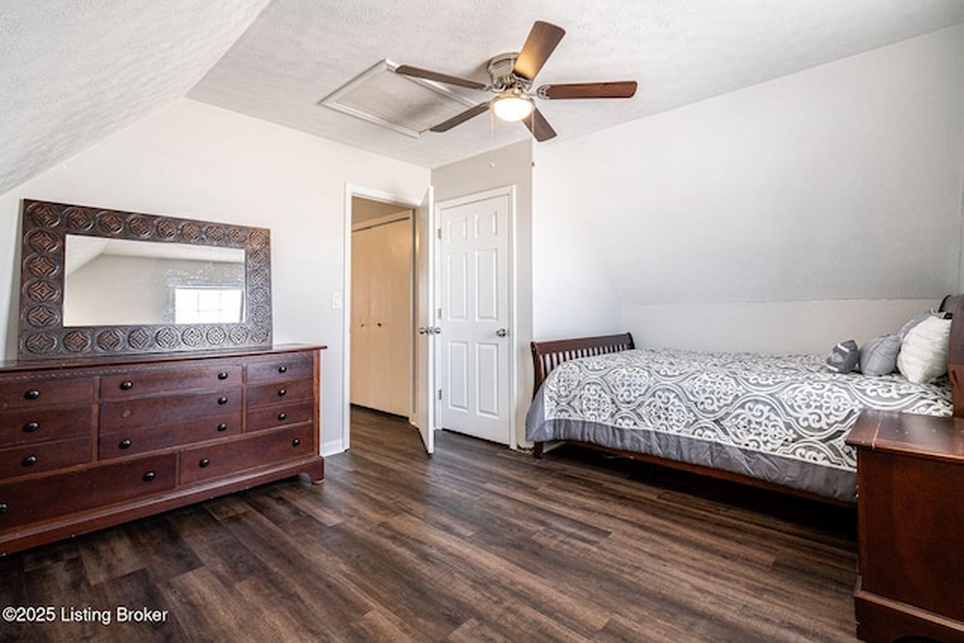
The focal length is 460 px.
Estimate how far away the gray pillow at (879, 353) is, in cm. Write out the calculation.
Edge pixels: (859, 355), (898, 355)
Physical span ≈ 21.7 cm
Span in pixels = 898 - 859 = 39 px
Depth = focal length × physical span / span in pixels = 460 × 21.7 / 39 = 255.9 cm
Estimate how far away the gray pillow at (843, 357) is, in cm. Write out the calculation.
Edge pixels: (825, 358), (860, 358)
Physical span ≈ 20.2 cm
Span in pixels = 860 - 825 = 35 px
Depth = focal length × physical span / span in pixels = 460 × 20.2 / 35 = 265.5 cm
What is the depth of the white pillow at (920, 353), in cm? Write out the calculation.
Edge pixels: (928, 316), (928, 383)
Physical span ≈ 33.6 cm
Span in pixels = 383 - 316 = 67 px
Depth = focal length × physical span / span in pixels = 460 × 33.6 / 67 = 230.7 cm
